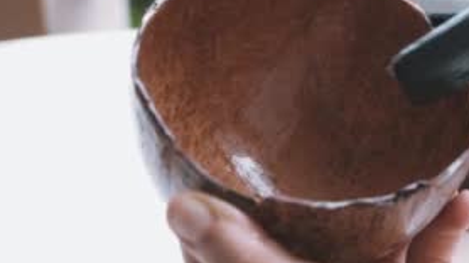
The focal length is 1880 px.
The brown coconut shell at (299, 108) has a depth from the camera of 675 mm.
